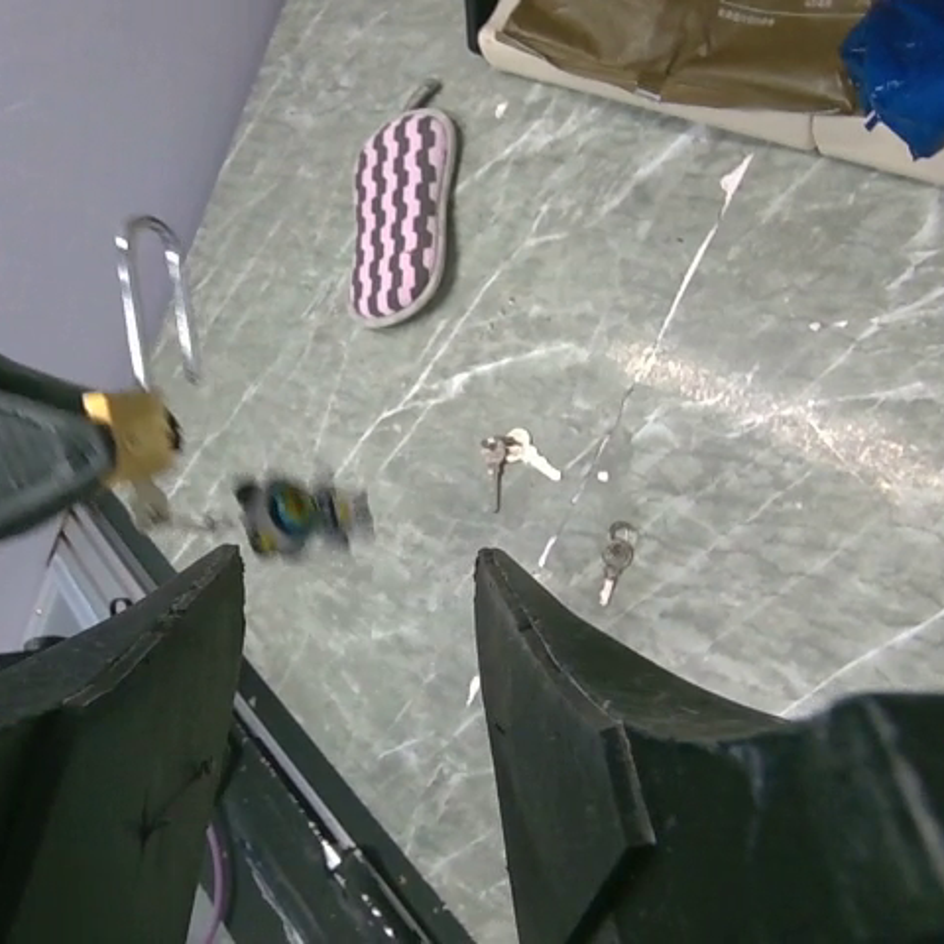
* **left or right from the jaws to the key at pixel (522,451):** right
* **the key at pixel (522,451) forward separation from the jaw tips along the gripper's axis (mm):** 214
